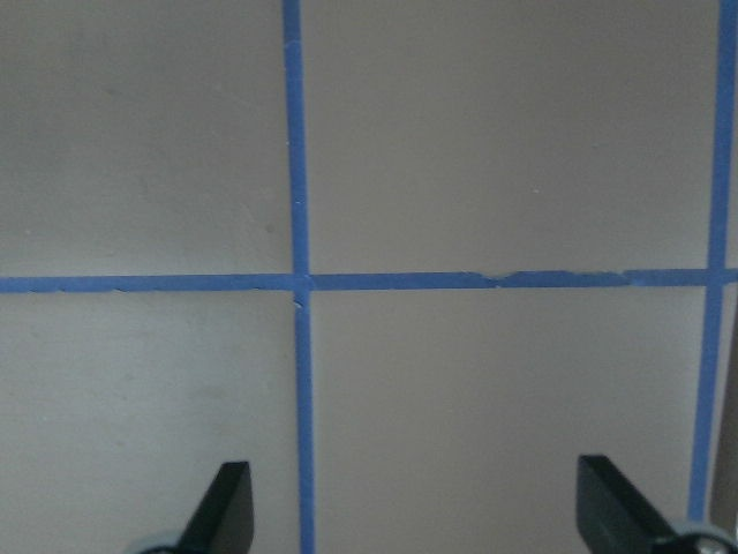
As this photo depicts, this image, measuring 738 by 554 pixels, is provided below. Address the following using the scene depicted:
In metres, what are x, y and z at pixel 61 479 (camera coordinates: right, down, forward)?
(-0.205, 0.134, 0.353)

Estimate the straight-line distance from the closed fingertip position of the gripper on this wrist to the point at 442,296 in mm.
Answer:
167

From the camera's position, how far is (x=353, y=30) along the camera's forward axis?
0.298m

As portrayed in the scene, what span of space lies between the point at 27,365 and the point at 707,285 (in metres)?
0.418

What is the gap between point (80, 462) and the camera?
1.148 feet

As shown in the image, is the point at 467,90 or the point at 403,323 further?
the point at 403,323

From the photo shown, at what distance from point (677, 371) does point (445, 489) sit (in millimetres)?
156

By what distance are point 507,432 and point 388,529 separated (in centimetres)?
10.0

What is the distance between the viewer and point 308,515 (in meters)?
0.345

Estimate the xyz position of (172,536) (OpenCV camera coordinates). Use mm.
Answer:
(-132, 171, 354)

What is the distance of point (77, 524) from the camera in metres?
0.357

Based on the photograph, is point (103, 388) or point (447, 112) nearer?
point (447, 112)

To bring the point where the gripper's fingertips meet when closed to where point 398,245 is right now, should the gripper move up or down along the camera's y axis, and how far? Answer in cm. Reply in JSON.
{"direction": "up", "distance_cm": 7.6}

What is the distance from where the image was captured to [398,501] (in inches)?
13.37

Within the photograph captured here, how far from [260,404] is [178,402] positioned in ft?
0.172

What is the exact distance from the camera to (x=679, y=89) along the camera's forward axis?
0.960ft

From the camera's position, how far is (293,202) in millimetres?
315

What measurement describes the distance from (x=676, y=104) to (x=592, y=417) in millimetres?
185

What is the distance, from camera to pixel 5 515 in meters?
0.360

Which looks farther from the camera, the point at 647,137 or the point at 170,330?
the point at 170,330

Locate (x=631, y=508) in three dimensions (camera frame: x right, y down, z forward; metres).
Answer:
(0.057, 0.050, 0.116)

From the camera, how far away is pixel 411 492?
13.31 inches

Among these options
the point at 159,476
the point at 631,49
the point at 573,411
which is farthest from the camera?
the point at 159,476

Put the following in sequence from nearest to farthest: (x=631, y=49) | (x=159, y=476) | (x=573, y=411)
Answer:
1. (x=631, y=49)
2. (x=573, y=411)
3. (x=159, y=476)

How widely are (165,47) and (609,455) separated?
0.356 m

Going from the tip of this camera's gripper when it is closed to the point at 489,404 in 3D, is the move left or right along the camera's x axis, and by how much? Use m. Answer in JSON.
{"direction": "right", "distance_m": 0.060}

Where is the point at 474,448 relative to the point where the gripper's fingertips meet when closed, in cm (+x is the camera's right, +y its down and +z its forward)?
(5.2, 4.8, 17.1)
